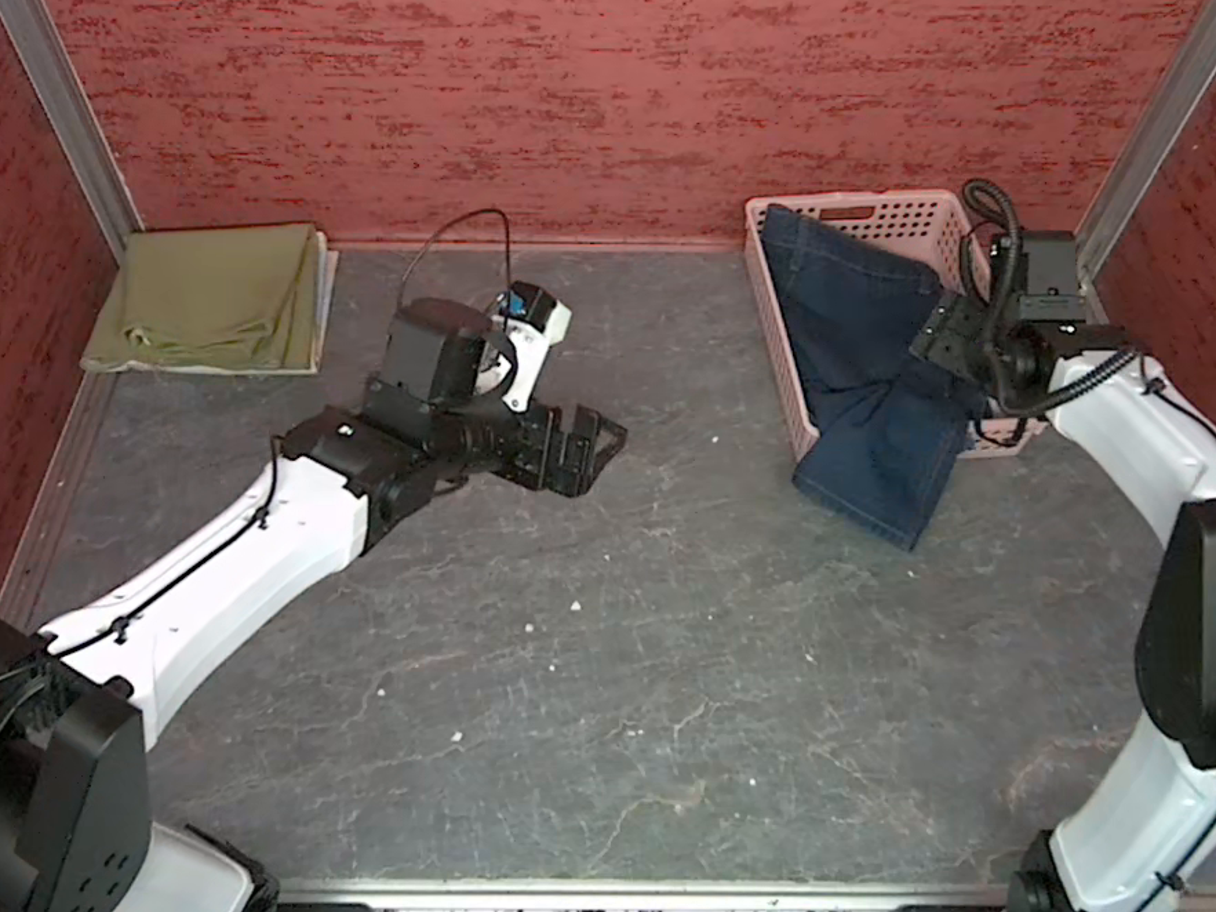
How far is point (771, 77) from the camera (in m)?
1.079
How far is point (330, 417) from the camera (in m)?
0.630
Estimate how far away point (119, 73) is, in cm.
108.7
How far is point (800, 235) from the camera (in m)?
1.160
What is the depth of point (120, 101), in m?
1.111
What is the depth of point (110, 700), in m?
0.433
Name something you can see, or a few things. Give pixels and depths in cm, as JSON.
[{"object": "floral pastel skirt", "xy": [327, 262], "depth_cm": 121.4}, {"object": "olive green skirt", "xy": [225, 298], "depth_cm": 110.4}]
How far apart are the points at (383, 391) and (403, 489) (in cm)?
7.4
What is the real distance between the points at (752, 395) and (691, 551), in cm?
21.1
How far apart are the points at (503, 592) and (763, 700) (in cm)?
25.6
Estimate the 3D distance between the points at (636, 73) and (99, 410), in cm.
69.5
